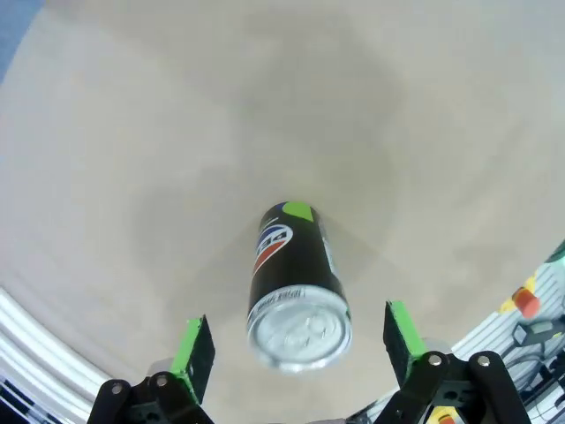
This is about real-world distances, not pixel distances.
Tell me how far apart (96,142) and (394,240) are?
0.29 m

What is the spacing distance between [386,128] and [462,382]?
0.678 ft

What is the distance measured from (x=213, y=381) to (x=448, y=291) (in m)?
0.30

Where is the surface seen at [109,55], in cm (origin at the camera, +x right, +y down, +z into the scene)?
(-15.1, -14.5, 21.0)

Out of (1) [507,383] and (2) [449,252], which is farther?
(2) [449,252]

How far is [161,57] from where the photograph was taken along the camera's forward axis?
0.706ft

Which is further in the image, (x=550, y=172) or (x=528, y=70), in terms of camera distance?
(x=550, y=172)

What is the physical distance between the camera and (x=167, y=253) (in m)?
0.29

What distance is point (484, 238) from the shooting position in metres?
0.29

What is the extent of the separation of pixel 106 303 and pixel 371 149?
1.040 ft

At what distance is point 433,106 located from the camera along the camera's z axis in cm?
23.6

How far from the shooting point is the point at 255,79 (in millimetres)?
227

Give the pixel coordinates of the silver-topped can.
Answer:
[295, 295]

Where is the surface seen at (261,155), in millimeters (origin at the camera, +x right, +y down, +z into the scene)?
(-22, -60, 252)

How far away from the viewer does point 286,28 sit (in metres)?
0.21

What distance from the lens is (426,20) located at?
0.672ft

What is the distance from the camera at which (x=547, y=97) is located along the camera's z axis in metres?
0.23
